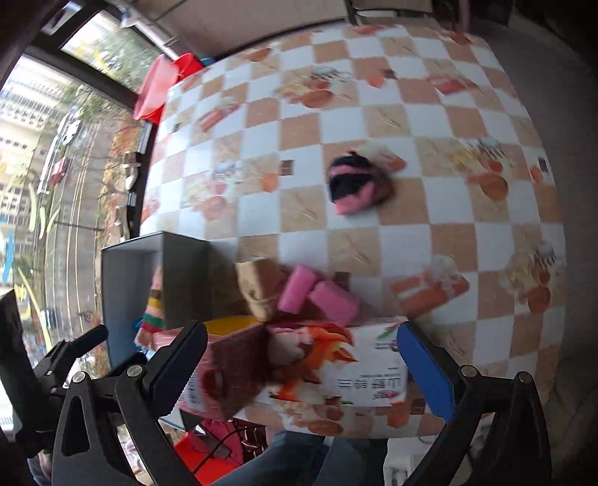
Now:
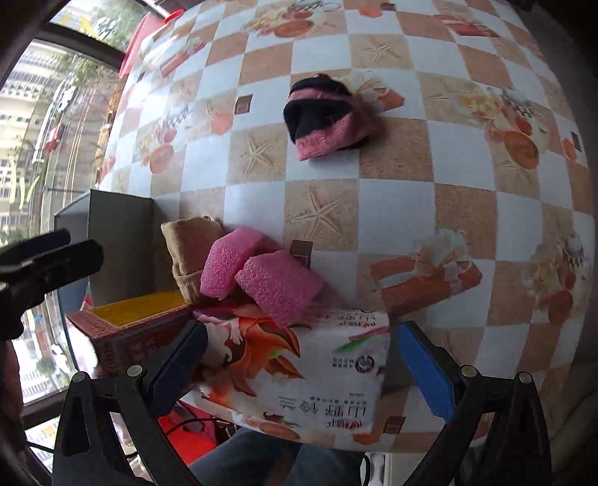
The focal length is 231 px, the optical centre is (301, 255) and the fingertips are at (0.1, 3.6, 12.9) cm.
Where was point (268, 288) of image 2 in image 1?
[332, 302]
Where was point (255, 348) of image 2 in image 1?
[321, 345]
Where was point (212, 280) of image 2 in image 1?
[290, 300]
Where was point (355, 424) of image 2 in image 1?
[393, 393]
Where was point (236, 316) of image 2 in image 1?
[304, 326]
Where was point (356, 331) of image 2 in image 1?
[388, 324]
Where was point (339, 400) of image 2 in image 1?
[382, 374]
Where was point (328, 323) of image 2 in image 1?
[369, 322]
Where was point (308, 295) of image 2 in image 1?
[354, 307]
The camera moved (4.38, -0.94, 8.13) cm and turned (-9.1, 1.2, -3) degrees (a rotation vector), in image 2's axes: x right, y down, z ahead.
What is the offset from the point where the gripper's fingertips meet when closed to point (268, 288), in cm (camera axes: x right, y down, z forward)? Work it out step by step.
Match in image 1: (332, 302)
Lens distortion: small
With the camera's turn undone = (332, 302) rotated by (9.1, -1.2, 3) degrees = (325, 266)
Parallax in x = 325 - 268 = 57 px
Pixels from centre = 325 - 301 = 24 px
Depth = (focal length * move right - pixels from centre * move ahead) / parallax = (231 * 4.38 - 24 * 8.13) / 57 = (1011.78 - 195.12) / 57 = 816.66 / 57 = 14.3 cm
Right of the camera = (x - centre x) * depth / focal length = (268 - 301) * 14.3 / 231 = -2.0 cm
Down from the camera = (y - centre y) * depth / focal length = (288 - 255) * 14.3 / 231 = 2.0 cm
From the fingertips = (right, down, depth) - fingertips = (-2.0, 2.0, 14.3) - (0.1, 3.6, 12.9) = (-2.1, -1.6, 1.4) cm
Between the fingers? no
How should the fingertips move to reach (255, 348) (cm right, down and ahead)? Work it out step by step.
Match in image 1: (321, 345)
Lens distortion: too large to triangulate
Depth ≈ 14.9 cm
Right of the camera ≈ -3.2 cm
Down from the camera ≈ 6.5 cm
From the fingertips = (right, down, depth) - fingertips = (-3.2, 6.5, 14.9) - (0.1, 3.6, 12.9) = (-3.3, 2.9, 2.0) cm
Between the fingers? no
